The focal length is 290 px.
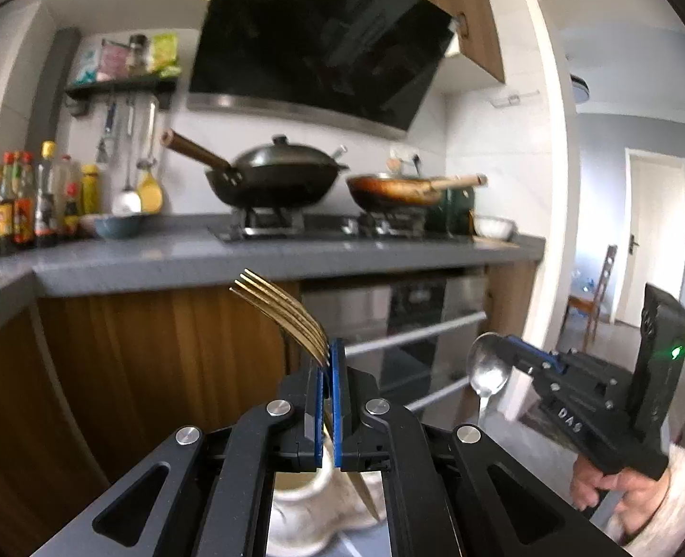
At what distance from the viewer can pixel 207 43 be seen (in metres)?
0.58

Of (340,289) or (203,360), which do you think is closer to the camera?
(203,360)

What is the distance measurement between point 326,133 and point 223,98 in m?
0.43

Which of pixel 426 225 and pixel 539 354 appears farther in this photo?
pixel 426 225

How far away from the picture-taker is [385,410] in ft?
0.25

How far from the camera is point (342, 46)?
749mm

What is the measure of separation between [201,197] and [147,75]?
1.528ft

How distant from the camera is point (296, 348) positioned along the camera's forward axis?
525 mm

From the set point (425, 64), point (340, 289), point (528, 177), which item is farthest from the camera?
point (528, 177)

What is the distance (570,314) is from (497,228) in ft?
8.54

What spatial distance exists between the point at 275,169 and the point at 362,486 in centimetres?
58.3

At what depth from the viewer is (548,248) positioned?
97.2 centimetres

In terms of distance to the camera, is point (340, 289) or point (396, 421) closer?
point (396, 421)

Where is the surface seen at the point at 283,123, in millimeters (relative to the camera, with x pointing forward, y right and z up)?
(948, -210, 566)

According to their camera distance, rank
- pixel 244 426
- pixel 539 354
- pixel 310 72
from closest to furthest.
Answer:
pixel 244 426, pixel 539 354, pixel 310 72

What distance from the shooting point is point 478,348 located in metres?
0.22

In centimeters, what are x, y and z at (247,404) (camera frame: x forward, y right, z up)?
(49.6, -17.7, -23.7)

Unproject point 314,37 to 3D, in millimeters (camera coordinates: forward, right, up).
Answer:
(695, -78, 761)

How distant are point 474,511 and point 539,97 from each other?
1.42 metres

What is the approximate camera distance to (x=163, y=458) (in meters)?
0.05

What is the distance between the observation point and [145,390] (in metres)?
0.39

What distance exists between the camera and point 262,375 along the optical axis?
501 mm

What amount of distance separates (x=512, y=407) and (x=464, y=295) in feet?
2.67
